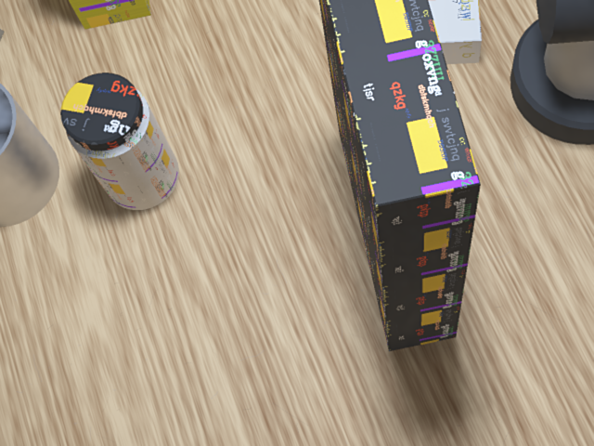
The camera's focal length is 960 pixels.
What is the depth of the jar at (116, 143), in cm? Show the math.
Real span ~ 6.2 cm
Edges: (86, 164), (155, 118)
Span in pixels = sqrt((155 - 86)**2 + (164 - 118)**2) = 83 px
Depth = focal length * real span / span in pixels = 960 * 6.2 / 83 = 71.7 cm
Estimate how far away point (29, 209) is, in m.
0.808
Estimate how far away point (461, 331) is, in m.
0.743
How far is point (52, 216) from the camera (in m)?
0.818
